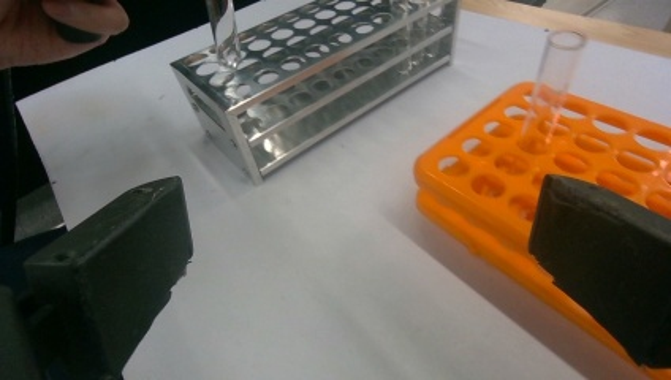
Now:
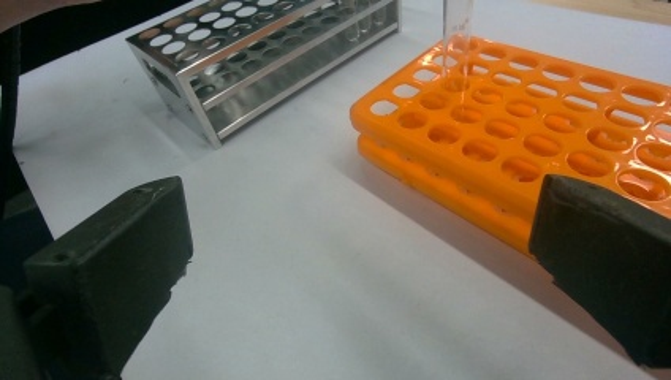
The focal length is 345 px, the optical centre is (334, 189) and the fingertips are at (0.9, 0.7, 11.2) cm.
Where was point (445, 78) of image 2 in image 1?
[521, 136]
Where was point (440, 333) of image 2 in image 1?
out of view
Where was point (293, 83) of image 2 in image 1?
[341, 117]
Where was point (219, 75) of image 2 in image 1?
[265, 107]
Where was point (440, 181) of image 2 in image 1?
[513, 255]
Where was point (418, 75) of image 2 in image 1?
[489, 128]
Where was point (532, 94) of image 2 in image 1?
[623, 162]
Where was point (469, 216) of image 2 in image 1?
[540, 293]
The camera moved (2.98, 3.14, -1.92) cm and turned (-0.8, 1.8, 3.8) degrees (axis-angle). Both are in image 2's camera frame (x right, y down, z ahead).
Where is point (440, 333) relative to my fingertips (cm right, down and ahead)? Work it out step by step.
In image 1: out of view, so can't triangulate
Depth by eye ≈ 17.1 cm
Right of the camera = (x − centre x) × depth / focal length = (440 − 334) × 17.1 / 345 = 5.3 cm
Down from the camera = (y − centre y) × depth / focal length = (333 − 189) × 17.1 / 345 = 7.1 cm
From the fingertips = (right, down, depth) − fingertips = (5.3, 7.1, 17.1) − (0.9, 0.7, 11.2) = (4.4, 6.4, 5.9) cm
Is that point where the fingertips would close? no
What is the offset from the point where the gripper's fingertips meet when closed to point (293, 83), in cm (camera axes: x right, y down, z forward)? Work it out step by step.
In image 1: (341, 117)
Lens distortion: small
Without the rotation = (341, 117) rotated by (0.8, -1.8, -3.8) degrees = (325, 112)
Disparity in x = 325 − 293 = 32 px
Pixels from centre = 325 − 334 = -9 px
Depth = (focal length × move right − pixels from centre × move ahead) / disparity = (345 × 2.98 − (-9) × (-1.92)) / 32 = (1028.1 − 17.28) / 32 = 1010.82 / 32 = 31.6 cm
Right of the camera = (x − centre x) × depth / focal length = (293 − 334) × 31.6 / 345 = -3.8 cm
Down from the camera = (y − centre y) × depth / focal length = (83 − 189) × 31.6 / 345 = -9.7 cm
From the fingertips = (right, down, depth) − fingertips = (-3.8, -9.7, 31.6) − (0.9, 0.7, 11.2) = (-4.7, -10.4, 20.4) cm
Is that point where the fingertips would close? no
